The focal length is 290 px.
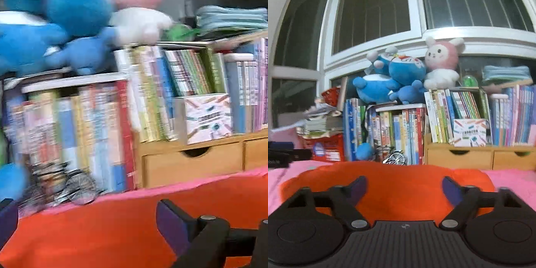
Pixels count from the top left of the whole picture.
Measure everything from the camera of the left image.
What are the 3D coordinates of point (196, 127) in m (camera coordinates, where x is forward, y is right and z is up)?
(0.571, 0.128, 0.013)

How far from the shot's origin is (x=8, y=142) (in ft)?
1.609

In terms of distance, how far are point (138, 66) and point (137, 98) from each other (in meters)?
0.069

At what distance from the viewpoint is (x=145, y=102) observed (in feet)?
1.992

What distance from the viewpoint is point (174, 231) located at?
113 mm

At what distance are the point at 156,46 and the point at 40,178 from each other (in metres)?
0.363

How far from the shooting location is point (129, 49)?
58.1 centimetres

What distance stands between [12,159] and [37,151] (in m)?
0.052

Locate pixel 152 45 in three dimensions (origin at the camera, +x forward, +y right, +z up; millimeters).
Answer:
(593, 44, 189)

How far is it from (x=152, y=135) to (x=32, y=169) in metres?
0.259

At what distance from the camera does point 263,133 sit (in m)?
0.610

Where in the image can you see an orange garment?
(109, 232)

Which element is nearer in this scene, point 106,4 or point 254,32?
point 106,4

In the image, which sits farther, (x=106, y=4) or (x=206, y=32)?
(x=206, y=32)

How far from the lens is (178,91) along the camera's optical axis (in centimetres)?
61.4

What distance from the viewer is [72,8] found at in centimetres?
49.7

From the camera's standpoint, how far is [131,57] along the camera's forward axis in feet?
1.917
